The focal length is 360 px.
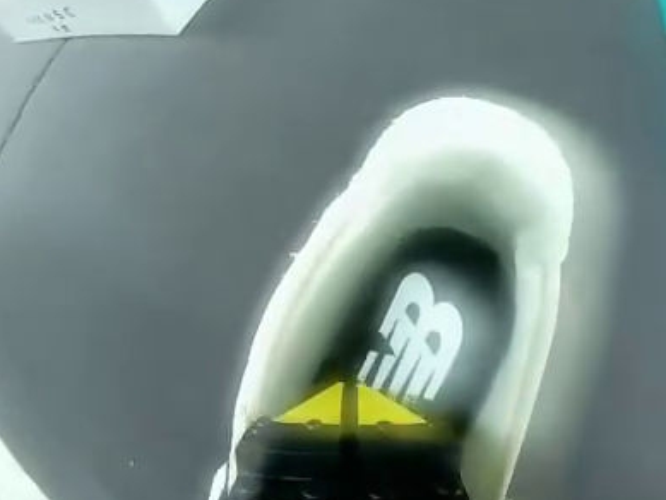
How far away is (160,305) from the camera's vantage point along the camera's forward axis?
0.189 meters

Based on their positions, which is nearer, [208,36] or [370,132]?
[370,132]

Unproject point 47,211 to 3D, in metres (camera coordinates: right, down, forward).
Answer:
(-0.228, -0.031, 0.220)

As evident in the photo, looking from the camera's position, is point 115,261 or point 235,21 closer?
point 115,261

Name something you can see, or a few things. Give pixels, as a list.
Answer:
- insole (422, 334)

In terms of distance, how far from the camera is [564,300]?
0.157m

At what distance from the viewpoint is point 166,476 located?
0.169 metres

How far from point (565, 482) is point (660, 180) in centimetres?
19.3

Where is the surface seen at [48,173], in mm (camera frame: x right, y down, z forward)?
(-238, -63, 228)

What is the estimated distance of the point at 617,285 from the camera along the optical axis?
153 millimetres

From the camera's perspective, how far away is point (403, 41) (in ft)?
0.652

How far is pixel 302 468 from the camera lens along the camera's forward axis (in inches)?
2.85

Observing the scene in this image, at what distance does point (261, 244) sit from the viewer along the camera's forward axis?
0.186 m

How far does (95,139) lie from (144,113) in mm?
50

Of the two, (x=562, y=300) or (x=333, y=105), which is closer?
(x=562, y=300)

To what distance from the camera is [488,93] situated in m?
0.184

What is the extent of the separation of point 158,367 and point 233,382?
0.049 metres

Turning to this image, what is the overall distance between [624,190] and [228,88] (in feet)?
0.832
